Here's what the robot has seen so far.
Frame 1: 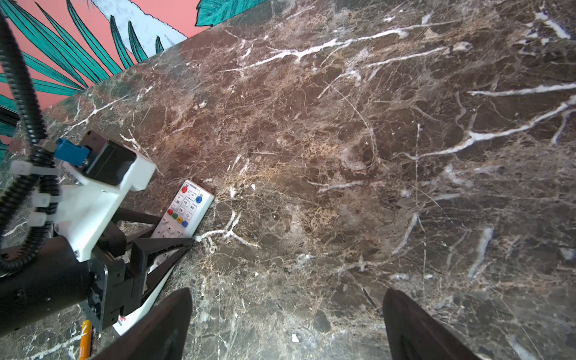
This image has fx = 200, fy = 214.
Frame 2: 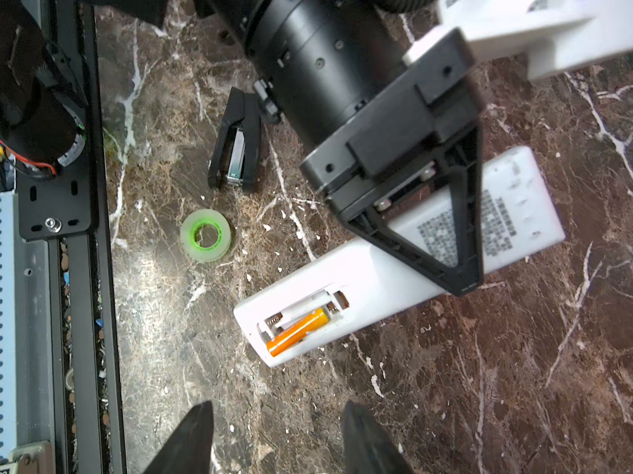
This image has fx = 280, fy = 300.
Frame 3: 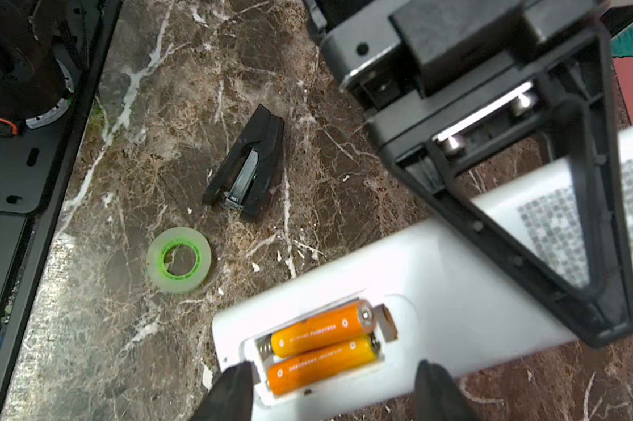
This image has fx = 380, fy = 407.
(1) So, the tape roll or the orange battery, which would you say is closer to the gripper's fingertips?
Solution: the orange battery
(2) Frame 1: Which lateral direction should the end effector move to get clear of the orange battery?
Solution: right
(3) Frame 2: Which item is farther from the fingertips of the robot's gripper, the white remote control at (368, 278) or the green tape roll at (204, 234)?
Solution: the green tape roll
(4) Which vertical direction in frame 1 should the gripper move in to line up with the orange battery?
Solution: down
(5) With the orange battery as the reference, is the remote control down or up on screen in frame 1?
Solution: up
